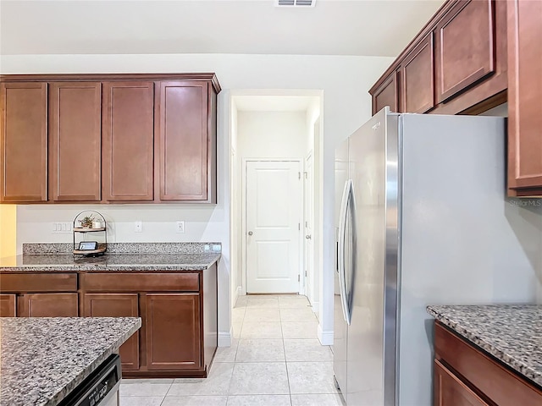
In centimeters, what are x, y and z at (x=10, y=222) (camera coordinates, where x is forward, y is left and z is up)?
(298, 244, -18)

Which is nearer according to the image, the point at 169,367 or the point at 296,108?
the point at 169,367

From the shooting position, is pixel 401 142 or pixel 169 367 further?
pixel 169 367

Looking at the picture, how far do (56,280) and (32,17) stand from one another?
6.53 feet

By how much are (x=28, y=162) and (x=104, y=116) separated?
2.45ft

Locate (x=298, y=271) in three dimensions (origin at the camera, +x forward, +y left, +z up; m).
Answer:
(4.71, -0.41, -1.02)

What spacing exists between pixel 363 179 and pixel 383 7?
1438 mm

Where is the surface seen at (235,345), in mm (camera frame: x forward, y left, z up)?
(3008, 340, -1348)

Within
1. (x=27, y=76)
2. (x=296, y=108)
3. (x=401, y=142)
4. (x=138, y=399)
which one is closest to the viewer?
(x=401, y=142)

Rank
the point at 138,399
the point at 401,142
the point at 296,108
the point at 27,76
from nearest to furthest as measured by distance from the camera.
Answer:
the point at 401,142, the point at 138,399, the point at 27,76, the point at 296,108

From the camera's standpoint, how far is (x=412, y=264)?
1418 mm

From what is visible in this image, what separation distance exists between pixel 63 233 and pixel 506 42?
3.49 meters

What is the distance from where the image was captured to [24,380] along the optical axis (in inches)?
30.9

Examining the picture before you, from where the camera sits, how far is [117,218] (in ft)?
9.78

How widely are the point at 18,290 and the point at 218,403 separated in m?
1.68

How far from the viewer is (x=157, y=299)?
2354mm

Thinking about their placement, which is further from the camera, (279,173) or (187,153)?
(279,173)

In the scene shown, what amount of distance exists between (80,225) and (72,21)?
171 cm

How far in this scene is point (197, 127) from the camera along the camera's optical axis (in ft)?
8.77

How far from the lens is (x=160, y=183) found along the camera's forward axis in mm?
2676

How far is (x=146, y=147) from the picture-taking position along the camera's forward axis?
2.67 meters

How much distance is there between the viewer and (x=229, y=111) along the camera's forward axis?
3.04 meters

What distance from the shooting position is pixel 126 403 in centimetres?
216
